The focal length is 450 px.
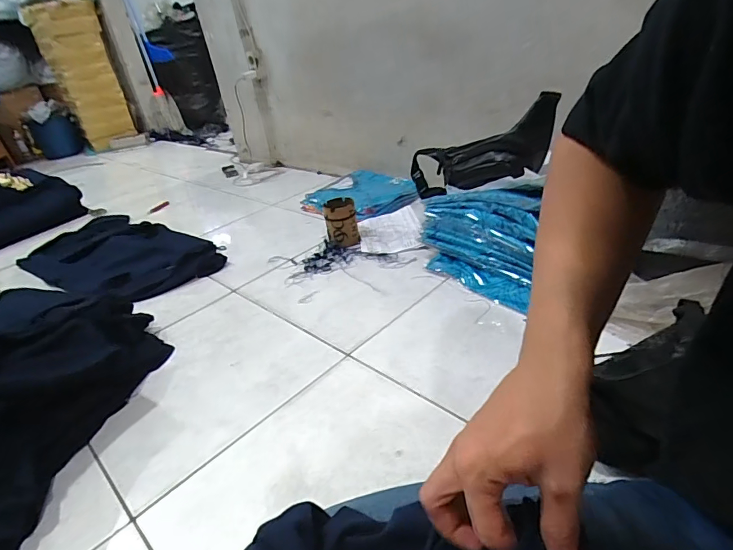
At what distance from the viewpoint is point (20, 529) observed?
56.9 cm

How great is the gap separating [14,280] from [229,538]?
45.24 inches

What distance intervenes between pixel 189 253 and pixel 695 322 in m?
1.114

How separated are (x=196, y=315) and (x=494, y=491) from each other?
83.8cm

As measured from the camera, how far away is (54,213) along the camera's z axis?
5.200ft

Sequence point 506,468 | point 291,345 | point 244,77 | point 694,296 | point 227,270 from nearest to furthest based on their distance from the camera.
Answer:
point 506,468 → point 694,296 → point 291,345 → point 227,270 → point 244,77

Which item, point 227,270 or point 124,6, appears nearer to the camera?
point 227,270

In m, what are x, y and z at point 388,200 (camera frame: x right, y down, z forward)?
(0.064, -0.215, 1.300)

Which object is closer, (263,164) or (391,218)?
(391,218)

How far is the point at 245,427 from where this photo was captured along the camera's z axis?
0.688m

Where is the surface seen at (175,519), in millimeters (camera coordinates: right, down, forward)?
(-246, 315, 570)

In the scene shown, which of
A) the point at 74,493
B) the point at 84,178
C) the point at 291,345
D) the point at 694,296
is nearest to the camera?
the point at 74,493

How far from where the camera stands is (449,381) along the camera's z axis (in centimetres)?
71.2

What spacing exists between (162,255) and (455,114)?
93.8 centimetres

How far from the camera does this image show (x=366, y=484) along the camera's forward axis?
583 mm

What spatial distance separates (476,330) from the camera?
2.641 ft

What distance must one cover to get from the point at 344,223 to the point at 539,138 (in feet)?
1.570

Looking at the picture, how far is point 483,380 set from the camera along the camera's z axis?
70.5cm

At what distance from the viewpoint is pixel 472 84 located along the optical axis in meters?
1.249

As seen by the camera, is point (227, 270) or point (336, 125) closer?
point (227, 270)

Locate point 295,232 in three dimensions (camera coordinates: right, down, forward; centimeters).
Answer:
(-20.5, -12.3, 128.5)

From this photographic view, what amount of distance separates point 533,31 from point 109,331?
1165 millimetres

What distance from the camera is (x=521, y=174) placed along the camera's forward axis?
0.898 metres
